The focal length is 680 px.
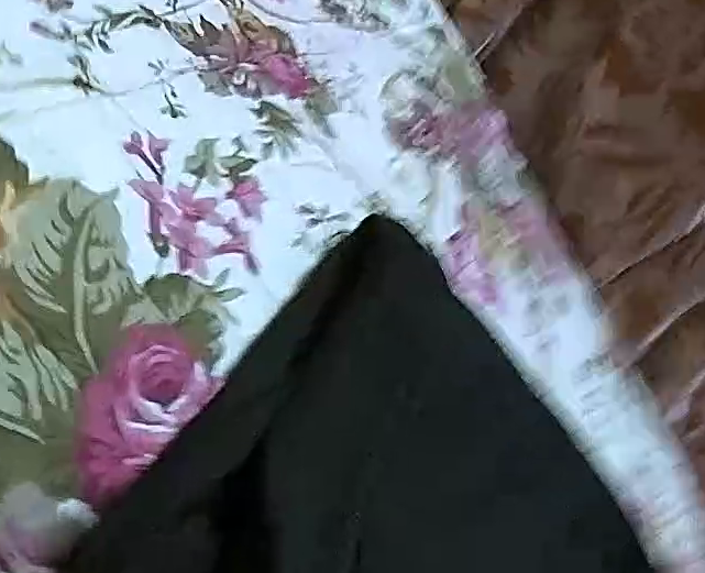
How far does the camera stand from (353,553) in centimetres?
17.6

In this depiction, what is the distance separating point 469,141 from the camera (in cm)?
46.8

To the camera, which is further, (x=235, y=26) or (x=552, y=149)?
(x=552, y=149)

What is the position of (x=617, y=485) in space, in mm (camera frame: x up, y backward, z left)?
(-118, -401, -174)

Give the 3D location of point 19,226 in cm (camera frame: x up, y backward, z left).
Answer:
(1.7, -14.5, 7.6)

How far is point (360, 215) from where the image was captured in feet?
0.981

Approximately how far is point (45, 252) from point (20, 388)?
3.8 centimetres

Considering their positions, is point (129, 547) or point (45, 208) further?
point (45, 208)

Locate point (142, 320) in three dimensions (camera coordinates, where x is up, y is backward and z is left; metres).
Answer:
(-0.008, -0.165, 0.052)

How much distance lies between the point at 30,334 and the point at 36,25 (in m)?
0.115

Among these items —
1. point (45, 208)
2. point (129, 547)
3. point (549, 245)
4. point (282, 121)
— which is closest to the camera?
point (129, 547)

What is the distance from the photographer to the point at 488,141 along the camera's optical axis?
0.517 m

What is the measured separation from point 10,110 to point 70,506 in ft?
0.349

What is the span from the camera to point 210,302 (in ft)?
0.635

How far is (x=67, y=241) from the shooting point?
0.156 m

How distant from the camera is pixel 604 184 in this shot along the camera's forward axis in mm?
556

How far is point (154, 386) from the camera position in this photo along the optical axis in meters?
0.157

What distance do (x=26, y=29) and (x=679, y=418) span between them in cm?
64.1

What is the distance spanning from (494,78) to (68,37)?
1.456 feet

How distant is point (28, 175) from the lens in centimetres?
15.6

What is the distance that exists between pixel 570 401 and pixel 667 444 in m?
0.256

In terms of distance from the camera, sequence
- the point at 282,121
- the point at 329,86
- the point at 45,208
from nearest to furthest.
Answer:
1. the point at 45,208
2. the point at 282,121
3. the point at 329,86

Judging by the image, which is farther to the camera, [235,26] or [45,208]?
[235,26]
